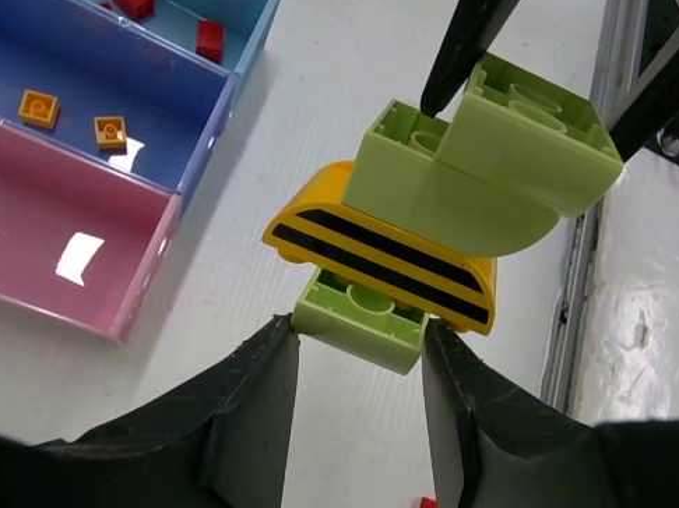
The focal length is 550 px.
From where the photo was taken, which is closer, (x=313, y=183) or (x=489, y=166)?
(x=489, y=166)

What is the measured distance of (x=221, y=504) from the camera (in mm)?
79

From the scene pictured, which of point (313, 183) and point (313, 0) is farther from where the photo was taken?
point (313, 0)

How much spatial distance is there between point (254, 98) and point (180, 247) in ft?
0.378

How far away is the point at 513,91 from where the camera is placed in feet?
0.399

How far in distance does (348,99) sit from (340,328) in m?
0.300

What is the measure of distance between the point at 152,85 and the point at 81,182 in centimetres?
7.7

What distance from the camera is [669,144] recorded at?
1.614 ft

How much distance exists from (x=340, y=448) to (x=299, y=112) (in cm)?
22.7

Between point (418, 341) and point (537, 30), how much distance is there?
0.442m

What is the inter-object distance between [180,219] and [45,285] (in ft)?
0.266

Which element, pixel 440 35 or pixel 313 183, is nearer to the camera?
pixel 313 183

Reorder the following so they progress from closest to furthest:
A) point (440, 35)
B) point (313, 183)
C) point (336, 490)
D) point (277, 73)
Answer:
point (313, 183) < point (336, 490) < point (277, 73) < point (440, 35)

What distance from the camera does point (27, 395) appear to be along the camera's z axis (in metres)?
0.298

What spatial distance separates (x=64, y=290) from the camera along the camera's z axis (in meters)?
0.312

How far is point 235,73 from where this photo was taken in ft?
0.969

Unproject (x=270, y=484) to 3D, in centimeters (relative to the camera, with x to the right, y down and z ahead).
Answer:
(-1.4, 4.8, 11.2)

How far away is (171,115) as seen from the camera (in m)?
0.352

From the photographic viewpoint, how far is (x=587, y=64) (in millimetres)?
490

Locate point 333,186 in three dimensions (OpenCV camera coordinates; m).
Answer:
(-0.001, -0.017, 0.140)

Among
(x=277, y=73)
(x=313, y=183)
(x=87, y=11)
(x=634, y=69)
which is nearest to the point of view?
(x=313, y=183)

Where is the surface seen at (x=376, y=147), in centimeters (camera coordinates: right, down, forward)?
(0.8, -2.3, 11.9)

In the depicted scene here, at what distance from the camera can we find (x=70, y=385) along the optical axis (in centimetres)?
30.5
